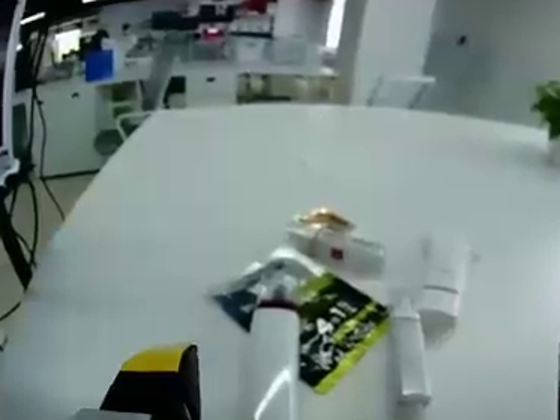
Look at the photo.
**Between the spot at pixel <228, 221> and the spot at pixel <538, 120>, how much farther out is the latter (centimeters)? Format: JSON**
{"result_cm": 149.8}

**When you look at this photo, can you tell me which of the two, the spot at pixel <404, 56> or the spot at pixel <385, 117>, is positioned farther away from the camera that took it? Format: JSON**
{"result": "spot at pixel <404, 56>"}

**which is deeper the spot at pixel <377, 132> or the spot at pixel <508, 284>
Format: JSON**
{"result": "spot at pixel <377, 132>"}

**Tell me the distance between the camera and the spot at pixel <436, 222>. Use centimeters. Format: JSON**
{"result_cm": 44.7}

